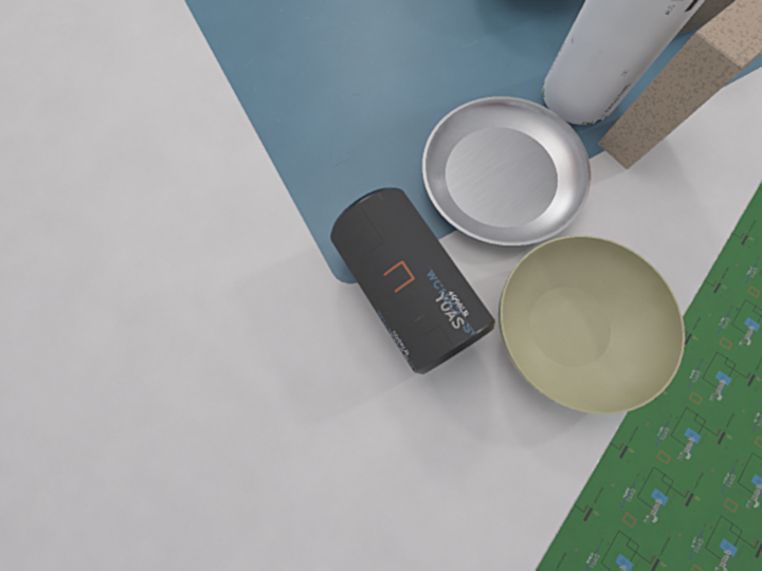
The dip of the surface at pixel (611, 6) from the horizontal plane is 90°.
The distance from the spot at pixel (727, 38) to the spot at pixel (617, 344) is 20.4 cm.
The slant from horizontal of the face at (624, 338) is 24°.
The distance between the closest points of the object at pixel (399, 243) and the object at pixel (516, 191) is 2.4 cm.
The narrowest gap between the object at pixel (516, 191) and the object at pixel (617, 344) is 1.0 cm.
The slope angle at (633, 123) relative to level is 90°.
